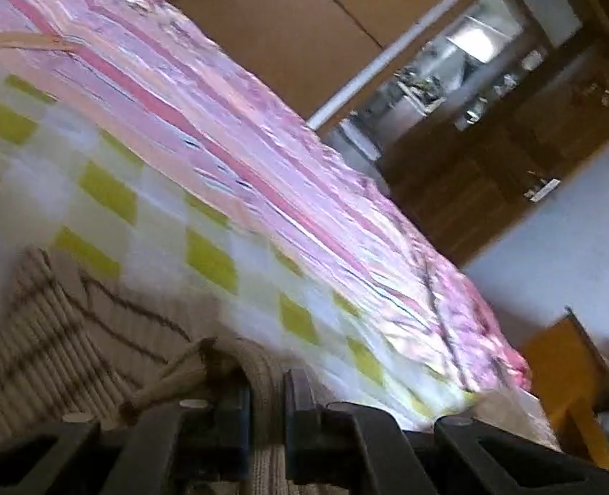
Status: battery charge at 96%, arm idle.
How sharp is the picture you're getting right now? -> Somewhat blurry and soft
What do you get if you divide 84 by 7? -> Dividing 84 by 7 gives 12.
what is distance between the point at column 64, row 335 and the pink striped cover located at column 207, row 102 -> 0.6 m
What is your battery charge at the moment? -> My battery charge is at 96%.
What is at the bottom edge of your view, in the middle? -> Those are the black fingers of my gripper, with some brown ribbed fabric between them.
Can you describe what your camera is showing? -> My camera shows a tilted, close view of brown ribbed fabric at my gripper, a yellow-green and white checked cloth and a pink striped cover, with brown wooden furniture and a pale wall behind.
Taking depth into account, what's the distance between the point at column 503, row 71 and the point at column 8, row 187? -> 4.6 m
